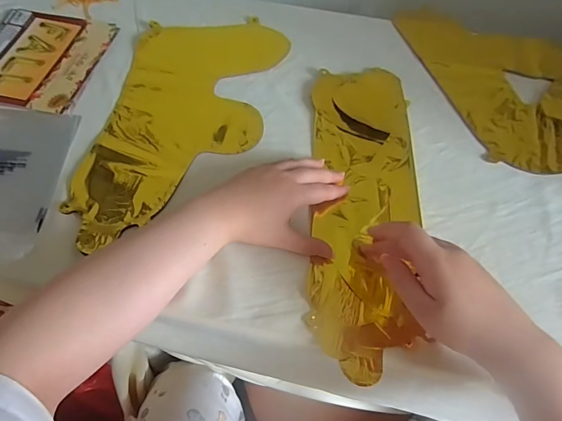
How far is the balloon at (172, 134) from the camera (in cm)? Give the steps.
Edge pixels: (200, 27), (91, 253)
Physical size ≈ 32.2 cm
Size in pixels = sqrt((200 - 91)^2 + (253 - 27)^2) = 251 px
Focal length ≈ 390 px
Distance from the camera = focal length * physical size / size in pixels = 390 * 32.2 / 251 = 50.0 cm
